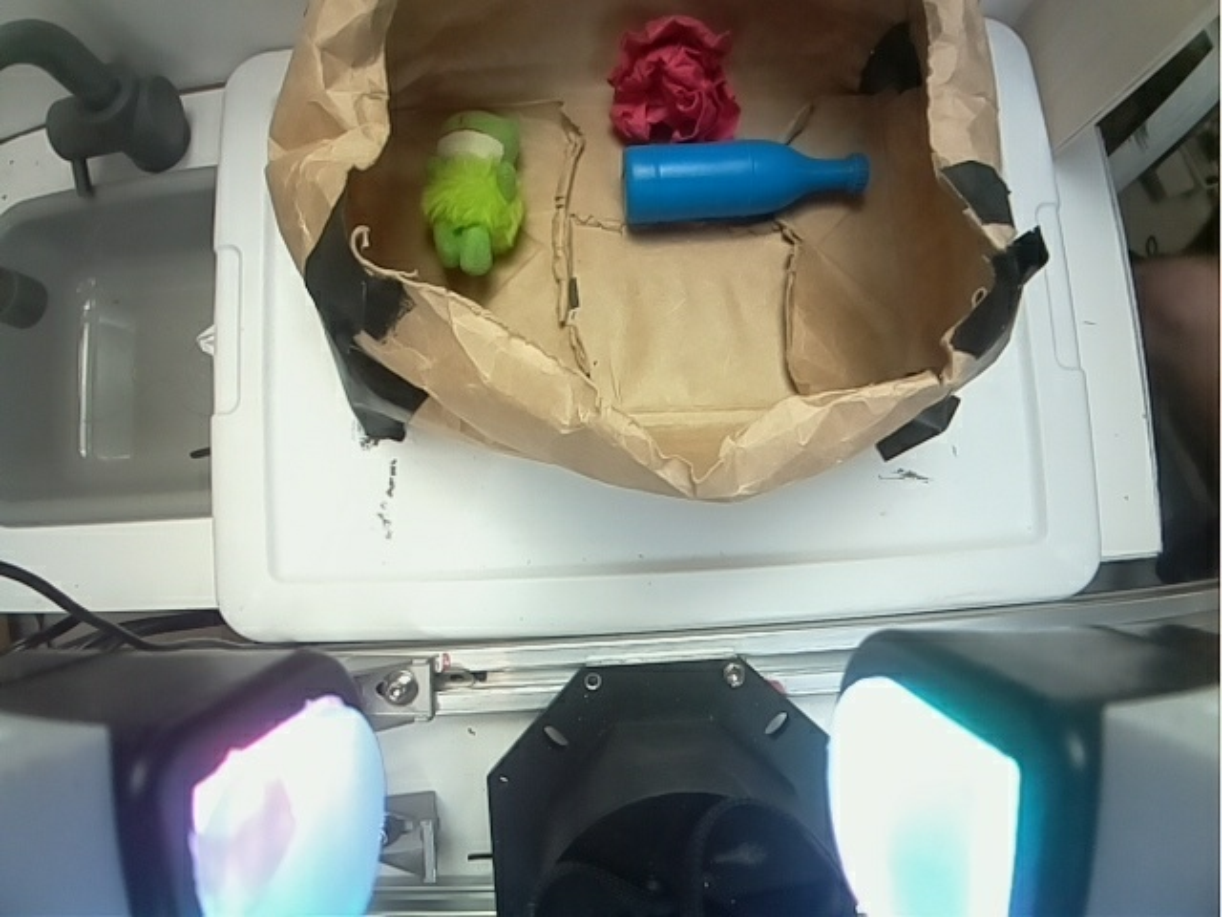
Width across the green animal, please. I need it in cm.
4.2 centimeters
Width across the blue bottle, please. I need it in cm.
3.3 centimeters
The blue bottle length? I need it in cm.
11.2 centimeters
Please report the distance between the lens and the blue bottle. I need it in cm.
27.1 centimeters
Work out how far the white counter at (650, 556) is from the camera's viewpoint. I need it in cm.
28.6 centimeters
